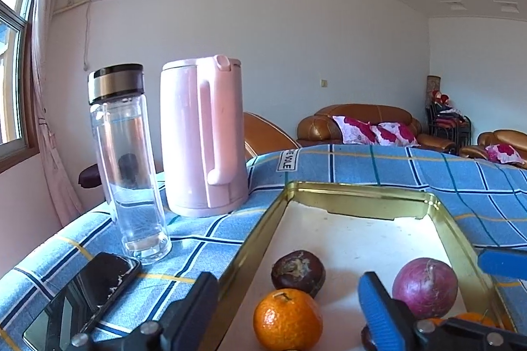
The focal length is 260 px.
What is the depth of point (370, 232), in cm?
29.6
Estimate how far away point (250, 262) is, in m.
0.21
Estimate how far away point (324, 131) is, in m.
2.51
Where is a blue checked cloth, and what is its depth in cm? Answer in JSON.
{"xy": [503, 197], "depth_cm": 36.0}
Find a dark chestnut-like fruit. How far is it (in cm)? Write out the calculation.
Location: (299, 274)
Opposite edges: (272, 265), (325, 277)
Span in the image = √((325 - 272)² + (277 - 265)²) = 54 px
Physical span ≈ 4.4 cm
Distance = focal length × physical span / span in the image = 260 × 4.4 / 54 = 21.2 cm
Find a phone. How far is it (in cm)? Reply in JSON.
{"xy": [83, 303], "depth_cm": 17.5}
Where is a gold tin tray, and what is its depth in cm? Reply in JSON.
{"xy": [353, 193], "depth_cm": 32.1}
